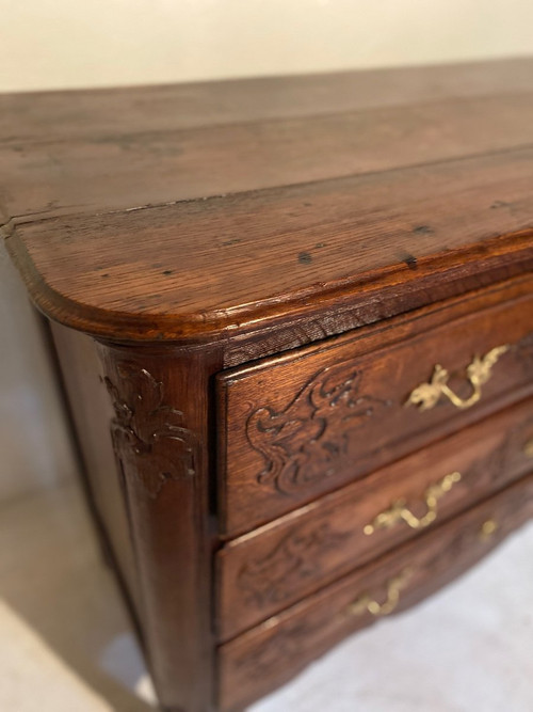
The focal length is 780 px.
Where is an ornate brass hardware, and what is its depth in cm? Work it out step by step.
Pixel: (442, 388)
Endpoints: (406, 405), (510, 347)
Size in the image = √((510 - 406)² + (405 - 347)²) = 119 px
Real size ≈ 14.5 cm
Distance = focal length · real size / size in the image = 780 · 14.5 / 119 = 95.0 cm
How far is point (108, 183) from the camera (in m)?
0.881
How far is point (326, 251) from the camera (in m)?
0.778
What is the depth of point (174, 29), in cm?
117.2
